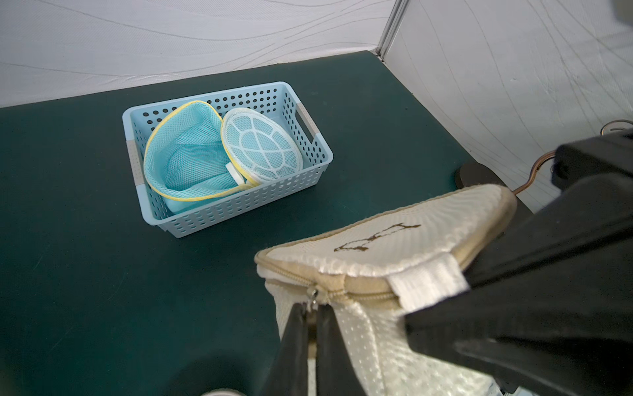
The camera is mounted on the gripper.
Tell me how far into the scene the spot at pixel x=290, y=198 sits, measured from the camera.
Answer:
Looks like 0.432 metres.
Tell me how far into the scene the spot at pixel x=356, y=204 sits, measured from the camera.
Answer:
Looks like 0.455 metres.
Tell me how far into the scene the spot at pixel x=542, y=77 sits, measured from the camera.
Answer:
Looks like 0.481 metres.
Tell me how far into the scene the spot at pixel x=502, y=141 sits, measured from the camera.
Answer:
Looks like 0.580 metres.
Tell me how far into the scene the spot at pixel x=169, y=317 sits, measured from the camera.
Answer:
Looks like 0.309 metres.
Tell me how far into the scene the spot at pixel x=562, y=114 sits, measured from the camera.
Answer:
Looks like 0.472 metres.
